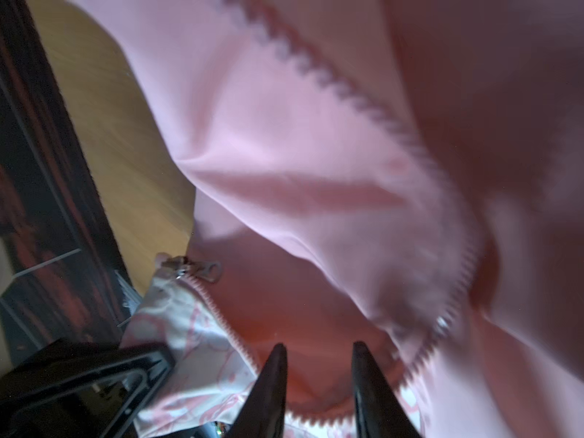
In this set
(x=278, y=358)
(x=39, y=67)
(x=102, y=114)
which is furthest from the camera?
(x=39, y=67)

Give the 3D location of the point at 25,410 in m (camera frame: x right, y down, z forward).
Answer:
(-0.128, 0.087, 0.134)

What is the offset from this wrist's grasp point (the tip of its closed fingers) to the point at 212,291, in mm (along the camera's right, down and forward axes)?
(-49, -14, 40)

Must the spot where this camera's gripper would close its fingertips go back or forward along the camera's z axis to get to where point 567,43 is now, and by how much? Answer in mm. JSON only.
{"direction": "back", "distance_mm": 40}

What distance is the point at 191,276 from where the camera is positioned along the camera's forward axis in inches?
5.45

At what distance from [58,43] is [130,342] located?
30.7 cm

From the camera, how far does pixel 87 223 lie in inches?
19.79

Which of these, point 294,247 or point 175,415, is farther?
point 175,415

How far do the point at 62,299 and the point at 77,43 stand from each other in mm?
470

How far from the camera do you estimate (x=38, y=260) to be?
469mm

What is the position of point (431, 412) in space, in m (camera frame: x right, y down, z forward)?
(0.058, 0.075, 0.096)

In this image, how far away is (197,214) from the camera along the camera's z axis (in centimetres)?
15.3

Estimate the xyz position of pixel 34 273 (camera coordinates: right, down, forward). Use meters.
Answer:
(-0.442, 0.088, 0.472)

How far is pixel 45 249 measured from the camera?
471 millimetres

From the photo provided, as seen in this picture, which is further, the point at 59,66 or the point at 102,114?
the point at 59,66

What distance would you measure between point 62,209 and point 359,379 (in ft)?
1.890

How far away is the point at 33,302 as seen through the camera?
1.603 ft

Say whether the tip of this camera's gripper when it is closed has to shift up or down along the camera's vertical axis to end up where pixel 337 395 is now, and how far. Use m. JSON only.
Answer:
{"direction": "down", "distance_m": 0.019}

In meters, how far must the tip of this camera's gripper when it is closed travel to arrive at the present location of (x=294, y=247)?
0.043

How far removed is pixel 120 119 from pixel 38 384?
0.211 m

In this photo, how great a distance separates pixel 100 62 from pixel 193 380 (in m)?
0.260

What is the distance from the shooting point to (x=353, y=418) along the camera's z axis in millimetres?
61

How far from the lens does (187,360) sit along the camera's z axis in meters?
0.145

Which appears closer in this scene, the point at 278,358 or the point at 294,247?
the point at 278,358

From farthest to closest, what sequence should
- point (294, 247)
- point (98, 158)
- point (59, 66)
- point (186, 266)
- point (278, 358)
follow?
point (98, 158) > point (59, 66) > point (186, 266) > point (294, 247) > point (278, 358)

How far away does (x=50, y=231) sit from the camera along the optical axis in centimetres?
46.6

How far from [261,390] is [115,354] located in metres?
0.118
